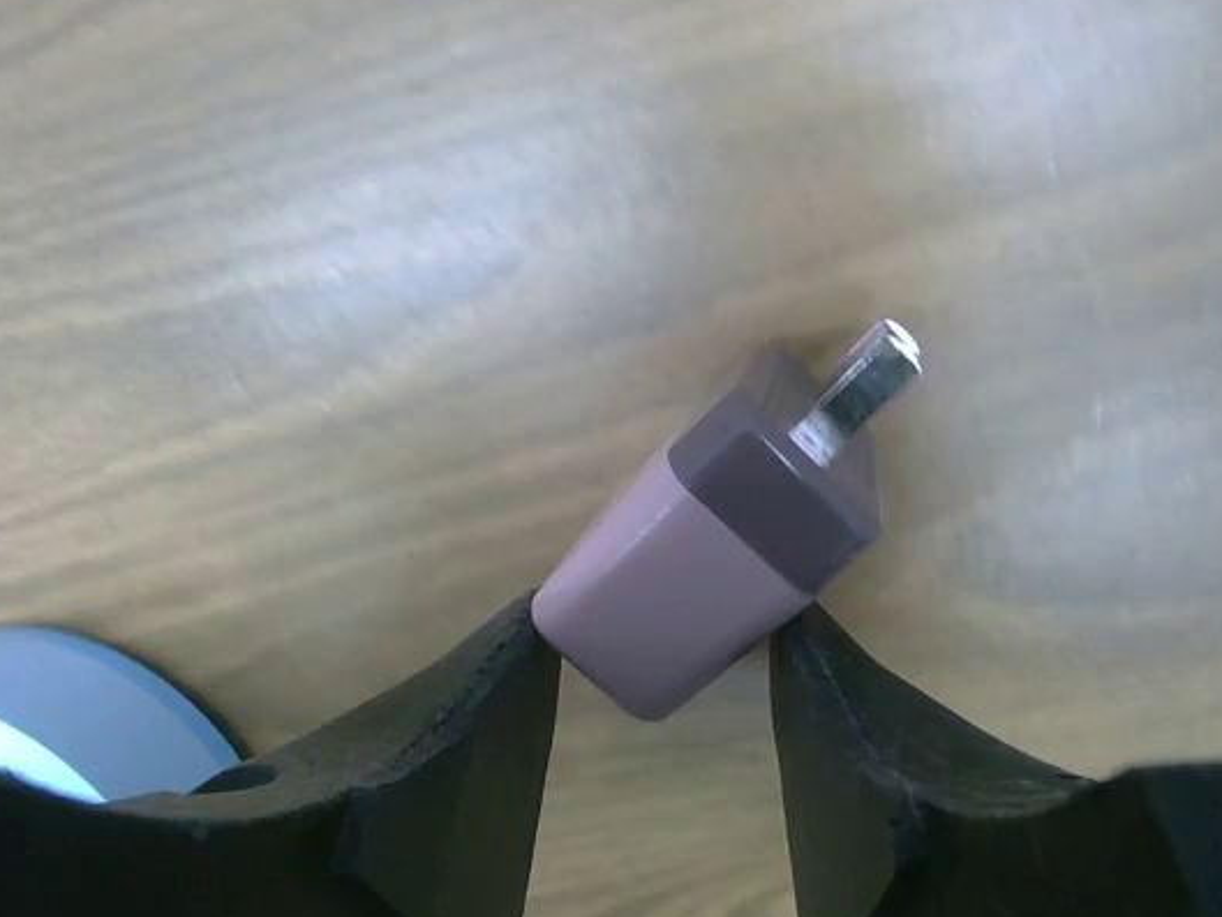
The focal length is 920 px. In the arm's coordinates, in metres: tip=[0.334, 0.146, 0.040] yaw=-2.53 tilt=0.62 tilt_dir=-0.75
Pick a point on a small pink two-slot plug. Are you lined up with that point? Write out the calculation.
Small pink two-slot plug: at (740, 520)
Spot straight below the gripper: (662, 609)
Gap right in the image ~ 0.016 m
Gap up in the image ~ 0.024 m
Image right, in the arm's axes = (cos(yaw), sin(yaw)) = (cos(-2.53), sin(-2.53)) = (-0.819, -0.574)
Image up, in the arm's axes = (-sin(yaw), cos(yaw)) = (0.574, -0.819)
Move = gap right * image right + gap up * image up = 0.016 * (-0.819, -0.574) + 0.024 * (0.574, -0.819) = (0.001, -0.029) m
Target = tip + move = (0.334, 0.146) + (0.001, -0.029) = (0.335, 0.117) m
Distance to move = sqrt(0.001**2 + (-0.029)**2) = 0.029 m
Lined up (within 0.02 m)? 0.029 >= 0.02, so no
